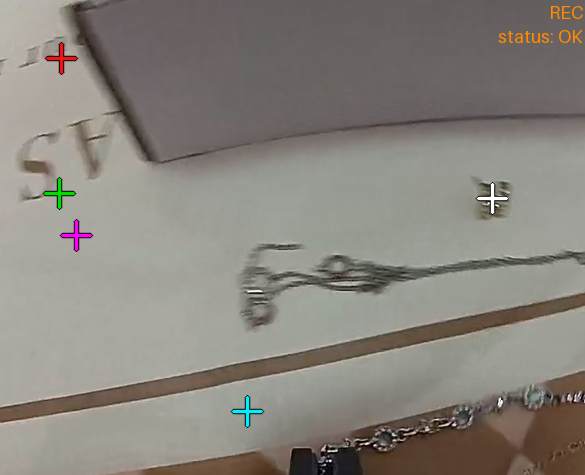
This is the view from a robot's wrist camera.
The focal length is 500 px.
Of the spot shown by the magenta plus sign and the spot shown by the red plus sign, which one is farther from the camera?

the spot shown by the red plus sign

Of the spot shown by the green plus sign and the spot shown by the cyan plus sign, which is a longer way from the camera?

the spot shown by the green plus sign

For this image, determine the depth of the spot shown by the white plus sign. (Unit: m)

0.153 meters

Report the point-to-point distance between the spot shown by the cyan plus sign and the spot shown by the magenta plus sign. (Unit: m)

0.080 meters

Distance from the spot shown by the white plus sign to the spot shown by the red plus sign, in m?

0.178 meters

